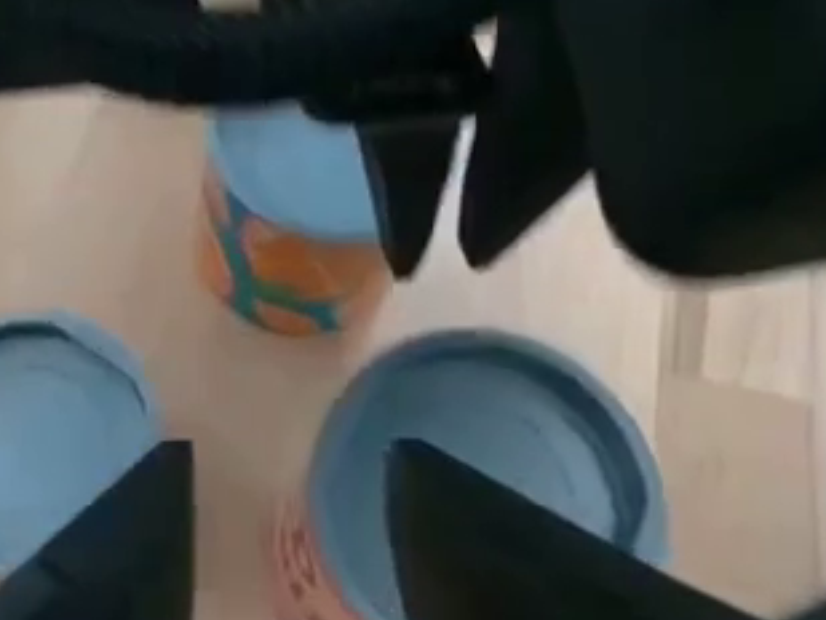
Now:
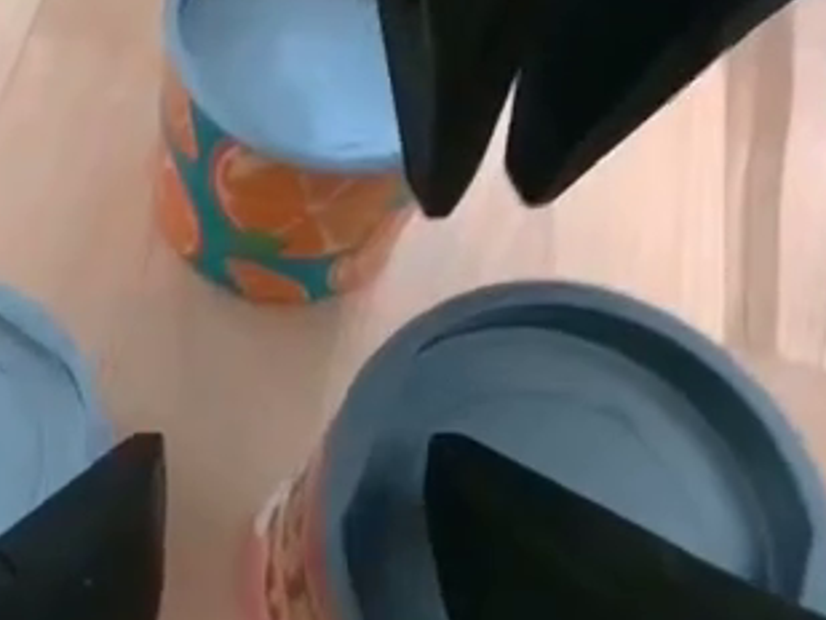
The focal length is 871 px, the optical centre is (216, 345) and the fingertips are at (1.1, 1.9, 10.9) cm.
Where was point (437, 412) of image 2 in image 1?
[394, 424]
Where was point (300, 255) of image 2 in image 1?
[310, 298]
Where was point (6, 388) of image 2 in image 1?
[87, 397]
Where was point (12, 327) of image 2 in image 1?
[91, 352]
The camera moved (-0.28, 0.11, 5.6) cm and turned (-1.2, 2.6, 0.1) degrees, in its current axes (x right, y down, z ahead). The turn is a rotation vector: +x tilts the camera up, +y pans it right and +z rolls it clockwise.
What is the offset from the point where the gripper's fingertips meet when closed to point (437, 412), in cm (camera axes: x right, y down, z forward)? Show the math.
In image 1: (394, 424)
Lens distortion: small
With the camera's turn undone = (394, 424) rotated by (1.2, -2.6, -0.1) degrees = (353, 405)
Shift in x = 353 - 437 = -84 px
Pixels from centre = 353 - 216 = 137 px
Depth = (focal length * move right - pixels from centre * move ahead) / shift = (871 * (-0.28) - 137 * 5.6) / (-84) = (-243.88 - 767.2) / (-84) = -1011.08 / (-84) = 12.0 cm
Right of the camera = (x - centre x) * depth / focal length = (437 - 216) * 12.0 / 871 = 3.0 cm
Down from the camera = (y - centre y) * depth / focal length = (412 - 345) * 12.0 / 871 = 0.9 cm
Offset = (right, down, depth) - fingertips = (3.0, 0.9, 12.0) - (1.1, 1.9, 10.9) = (1.9, -1.0, 1.1) cm
Between the fingers? maybe
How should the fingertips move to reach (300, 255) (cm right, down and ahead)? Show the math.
In image 1: (310, 298)
Lens distortion: small
With the camera's turn undone = (310, 298) rotated by (1.2, -2.6, -0.1) degrees = (270, 280)
Shift in x = 270 - 300 = -30 px
Pixels from centre = 270 - 216 = 54 px
Depth = (focal length * move right - pixels from centre * move ahead) / shift = (871 * (-0.28) - 54 * 5.6) / (-30) = (-243.88 - 302.4) / (-30) = -546.28 / (-30) = 18.2 cm
Right of the camera = (x - centre x) * depth / focal length = (300 - 216) * 18.2 / 871 = 1.8 cm
Down from the camera = (y - centre y) * depth / focal length = (255 - 345) * 18.2 / 871 = -1.9 cm
Offset = (right, down, depth) - fingertips = (1.8, -1.9, 18.2) - (1.1, 1.9, 10.9) = (0.7, -3.8, 7.3) cm
Between the fingers? no
